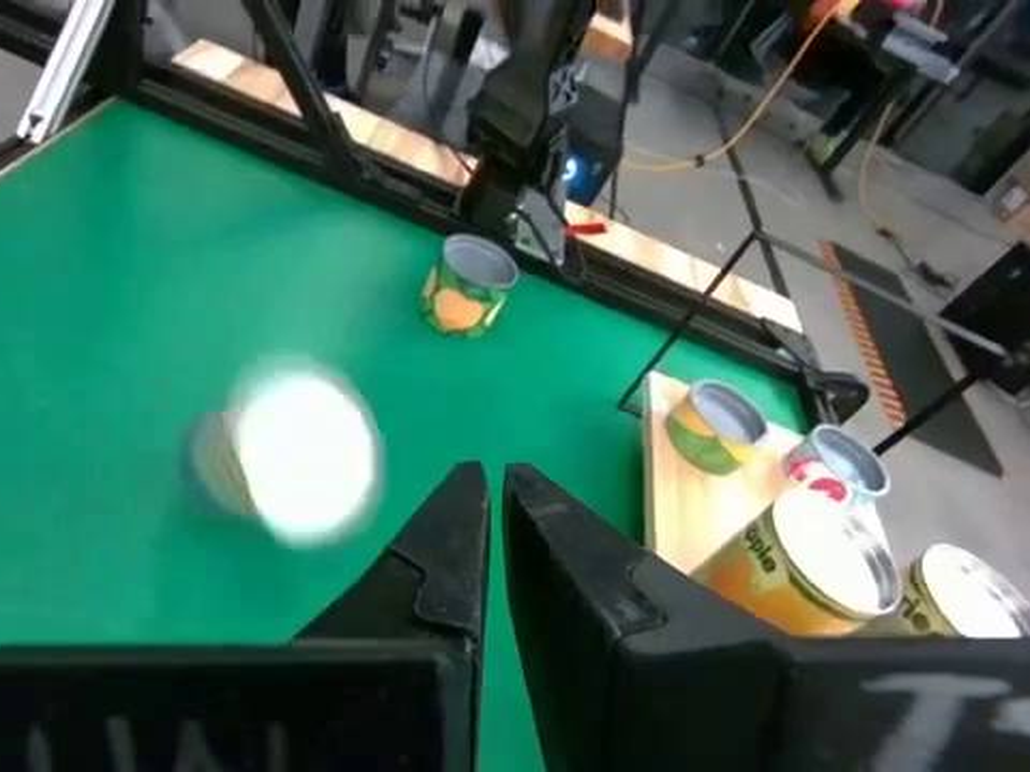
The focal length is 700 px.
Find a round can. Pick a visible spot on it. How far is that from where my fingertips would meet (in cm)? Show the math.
Where the fingertips would meet: at (504, 502), depth ≈ 10.9 cm
Round can: at (715, 421), depth ≈ 50.0 cm
Forward = object depth - fingertip depth = 50.0 - 10.9 = 39.1 cm
Right of the fingertips ≈ 18.9 cm
Down from the fingertips ≈ 0.9 cm
Straight-line distance = √(forward² + right² + down²) = √(39.1² + 18.9² + 0.9²) = 43.4 cm
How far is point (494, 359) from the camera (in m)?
0.580
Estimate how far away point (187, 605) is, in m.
0.356
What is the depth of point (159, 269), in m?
0.517
